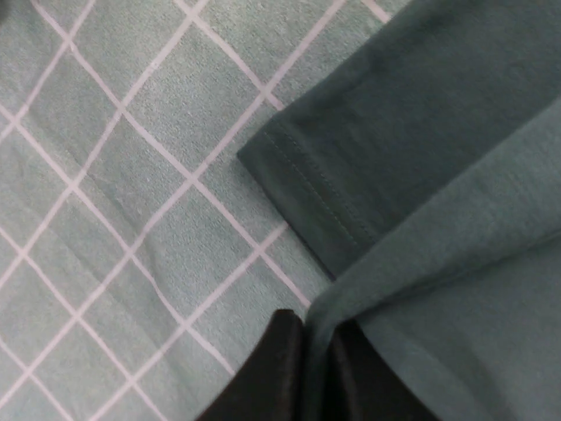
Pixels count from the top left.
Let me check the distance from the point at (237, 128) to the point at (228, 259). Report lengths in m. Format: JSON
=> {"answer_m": 0.056}
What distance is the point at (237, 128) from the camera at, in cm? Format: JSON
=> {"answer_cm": 21.4}
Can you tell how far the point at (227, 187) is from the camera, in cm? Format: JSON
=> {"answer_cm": 22.0}
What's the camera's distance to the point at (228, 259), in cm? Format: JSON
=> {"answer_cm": 22.6}
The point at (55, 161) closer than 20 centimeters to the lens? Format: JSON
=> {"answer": false}
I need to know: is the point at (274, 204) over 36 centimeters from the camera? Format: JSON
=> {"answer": false}
